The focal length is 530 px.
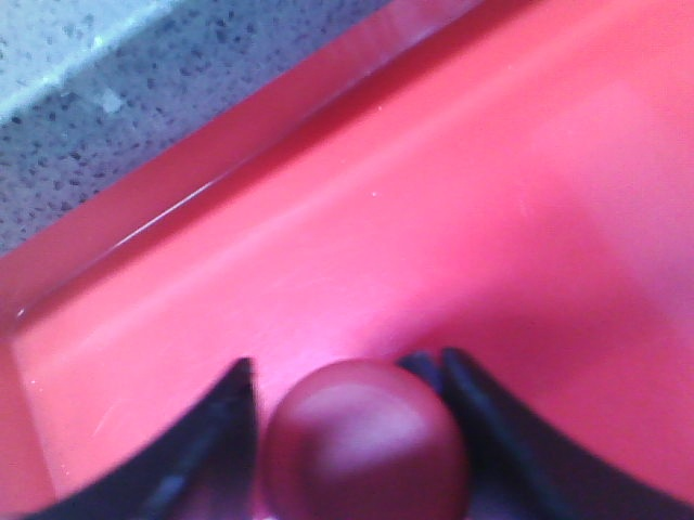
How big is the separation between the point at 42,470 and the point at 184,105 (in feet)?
0.472

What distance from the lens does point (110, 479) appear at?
7.1 centimetres

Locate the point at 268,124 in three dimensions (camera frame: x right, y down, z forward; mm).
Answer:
(-26, -43, 184)

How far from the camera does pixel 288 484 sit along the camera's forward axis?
86 mm

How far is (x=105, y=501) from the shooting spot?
0.212 feet

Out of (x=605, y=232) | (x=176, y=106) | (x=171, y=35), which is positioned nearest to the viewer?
(x=171, y=35)

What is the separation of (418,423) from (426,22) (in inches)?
5.62

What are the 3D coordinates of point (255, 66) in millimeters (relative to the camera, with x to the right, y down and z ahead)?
(-23, -48, 143)

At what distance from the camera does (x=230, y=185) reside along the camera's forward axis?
19.8 centimetres

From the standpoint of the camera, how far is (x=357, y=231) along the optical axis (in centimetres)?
18.4

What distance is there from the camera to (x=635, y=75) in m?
0.173

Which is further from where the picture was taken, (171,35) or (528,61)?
(528,61)

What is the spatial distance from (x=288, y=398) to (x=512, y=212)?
10.8cm

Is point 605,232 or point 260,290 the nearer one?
point 605,232

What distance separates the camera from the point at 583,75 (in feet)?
0.580

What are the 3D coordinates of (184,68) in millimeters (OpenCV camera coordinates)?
(-39, -44, 131)

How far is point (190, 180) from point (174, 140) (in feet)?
0.121

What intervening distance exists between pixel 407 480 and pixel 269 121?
13.2 cm

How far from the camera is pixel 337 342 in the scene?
0.177 metres

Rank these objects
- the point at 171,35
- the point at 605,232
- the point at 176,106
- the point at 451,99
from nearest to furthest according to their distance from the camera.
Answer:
1. the point at 171,35
2. the point at 176,106
3. the point at 605,232
4. the point at 451,99

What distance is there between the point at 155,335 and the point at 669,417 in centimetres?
16.4

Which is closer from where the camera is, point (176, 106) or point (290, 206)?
point (176, 106)

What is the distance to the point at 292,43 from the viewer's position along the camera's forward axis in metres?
0.143
